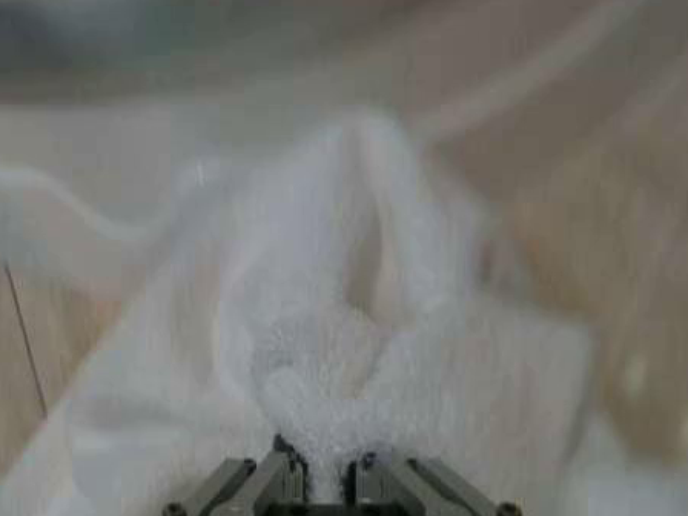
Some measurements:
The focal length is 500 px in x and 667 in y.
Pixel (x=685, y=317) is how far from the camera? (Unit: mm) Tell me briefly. Looks like 380 mm.
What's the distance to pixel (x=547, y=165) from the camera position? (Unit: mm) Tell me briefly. Estimated at 449 mm.
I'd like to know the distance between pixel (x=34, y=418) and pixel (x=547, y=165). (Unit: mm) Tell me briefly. Somewhere around 478 mm.
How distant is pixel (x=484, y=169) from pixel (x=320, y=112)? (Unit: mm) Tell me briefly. Best guess: 146 mm.
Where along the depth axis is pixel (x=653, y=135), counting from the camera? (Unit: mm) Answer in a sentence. That's 475 mm.
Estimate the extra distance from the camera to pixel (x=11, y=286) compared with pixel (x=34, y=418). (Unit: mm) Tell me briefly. Around 81 mm deeper.
